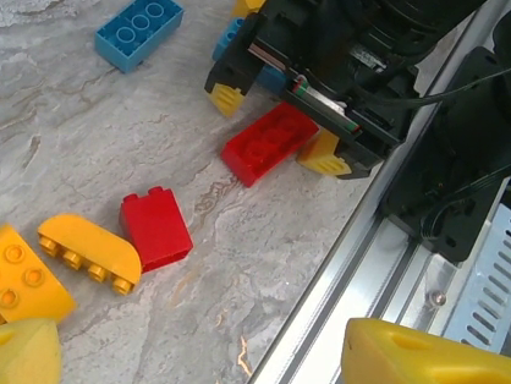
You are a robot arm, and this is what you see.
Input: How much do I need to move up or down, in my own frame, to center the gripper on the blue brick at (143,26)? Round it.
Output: Up 0.01 metres.
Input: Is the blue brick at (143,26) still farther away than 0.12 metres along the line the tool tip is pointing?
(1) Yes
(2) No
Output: (1) Yes
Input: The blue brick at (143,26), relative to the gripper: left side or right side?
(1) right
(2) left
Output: (2) left
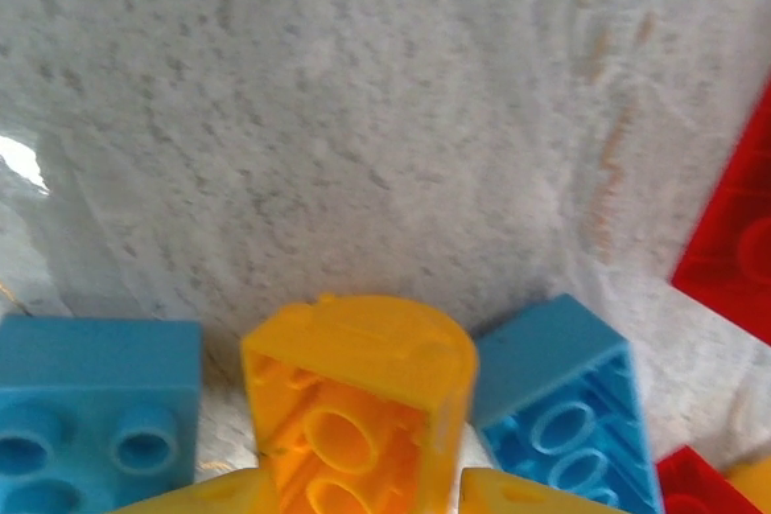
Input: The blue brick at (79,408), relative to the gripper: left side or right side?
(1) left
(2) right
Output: (1) left
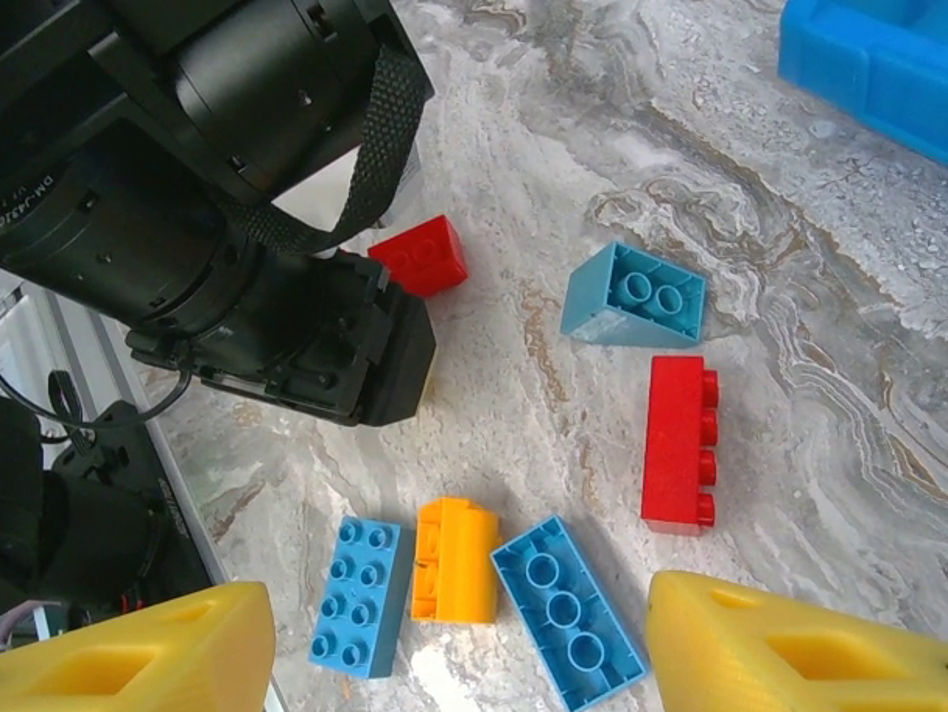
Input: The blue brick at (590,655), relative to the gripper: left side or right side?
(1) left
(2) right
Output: (2) right
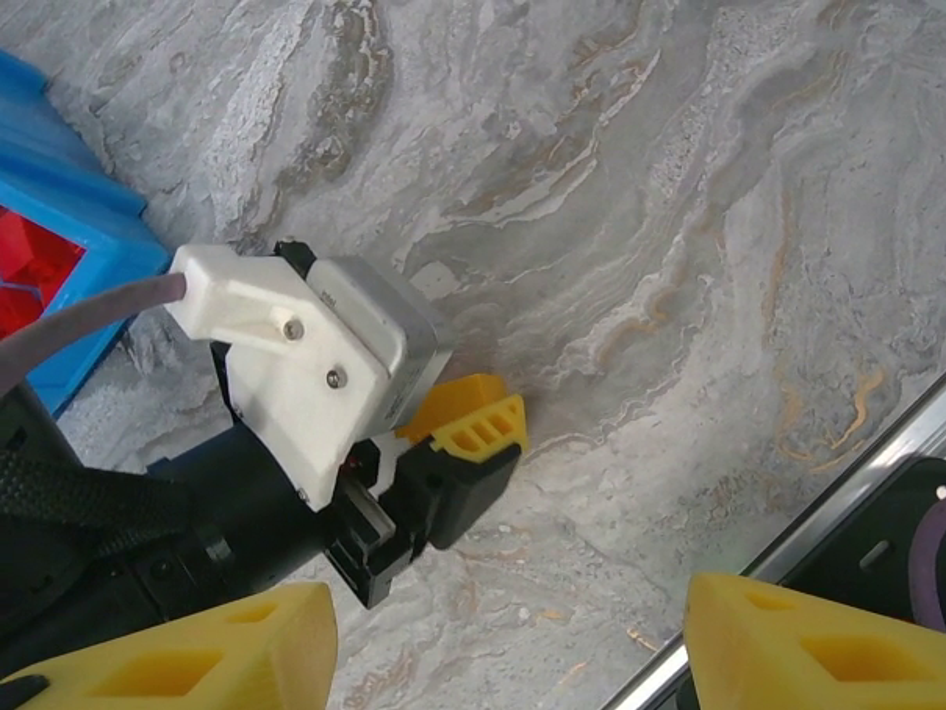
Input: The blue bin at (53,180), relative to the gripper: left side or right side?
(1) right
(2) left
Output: (2) left
